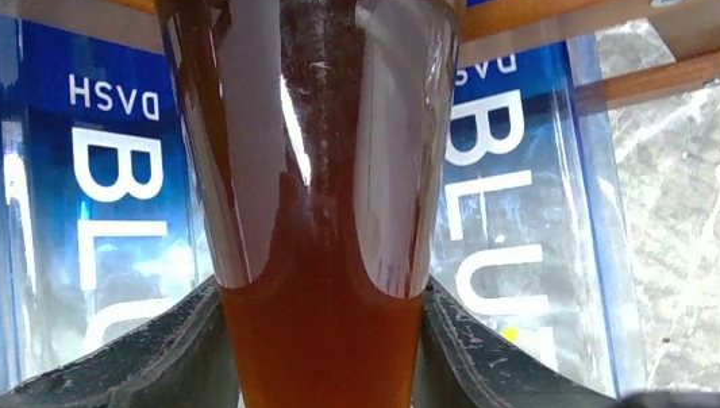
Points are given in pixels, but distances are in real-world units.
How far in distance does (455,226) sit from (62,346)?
0.119 metres

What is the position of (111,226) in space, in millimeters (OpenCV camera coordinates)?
(-69, 6, 160)

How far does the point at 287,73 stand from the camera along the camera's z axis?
0.099 meters

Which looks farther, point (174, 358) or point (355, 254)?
point (355, 254)

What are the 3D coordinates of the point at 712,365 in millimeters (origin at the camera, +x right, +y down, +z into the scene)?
(181, 83, 296)

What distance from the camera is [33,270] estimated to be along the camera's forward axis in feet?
0.470

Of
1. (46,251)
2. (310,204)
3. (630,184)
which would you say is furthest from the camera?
(630,184)

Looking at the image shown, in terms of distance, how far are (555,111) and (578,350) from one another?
71 millimetres

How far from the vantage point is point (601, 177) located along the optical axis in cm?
18.9

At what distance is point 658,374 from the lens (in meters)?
0.290

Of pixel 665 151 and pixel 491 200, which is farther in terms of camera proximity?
pixel 665 151

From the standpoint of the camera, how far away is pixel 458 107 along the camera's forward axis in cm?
19.2

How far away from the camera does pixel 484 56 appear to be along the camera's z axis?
0.159 m

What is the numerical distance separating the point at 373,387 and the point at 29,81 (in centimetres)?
11.6

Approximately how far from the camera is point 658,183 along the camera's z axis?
30.4cm

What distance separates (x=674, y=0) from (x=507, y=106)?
5.8 cm

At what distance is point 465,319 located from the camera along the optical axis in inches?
4.21

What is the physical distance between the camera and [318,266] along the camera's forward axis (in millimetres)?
107

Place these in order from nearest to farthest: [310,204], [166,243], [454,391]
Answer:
[454,391] → [310,204] → [166,243]

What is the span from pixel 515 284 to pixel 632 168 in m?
0.159

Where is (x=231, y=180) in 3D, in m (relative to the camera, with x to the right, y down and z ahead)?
(-0.024, -0.004, 0.107)
